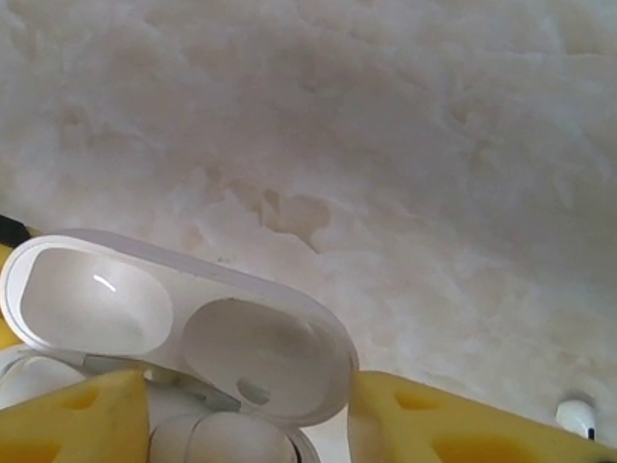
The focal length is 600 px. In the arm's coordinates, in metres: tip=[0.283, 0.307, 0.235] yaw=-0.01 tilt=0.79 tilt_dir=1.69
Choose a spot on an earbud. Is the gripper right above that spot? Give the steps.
Earbud: pixel (223, 460)
Going straight down, the gripper lands at: (249, 400)
Offset right in the picture ≈ -0.004 m
Offset up in the picture ≈ -0.009 m
Picture right, in the arm's axes = (cos(yaw), sin(yaw)) = (cos(-0.01), sin(-0.01)) = (1.000, -0.010)
Picture up, in the arm's axes = (-sin(yaw), cos(yaw)) = (0.010, 1.000)
Move = offset right · picture right + offset up · picture up = -0.004 · (1.000, -0.010) + (-0.009) · (0.010, 1.000) = (-0.004, -0.009) m
Target = tip + move = (0.283, 0.307) + (-0.004, -0.009) = (0.279, 0.298) m
Distance to move = √((-0.004)² + (-0.009)²) = 0.010 m
Lined up (within 0.02 m)? 0.010 < 0.02, so yes
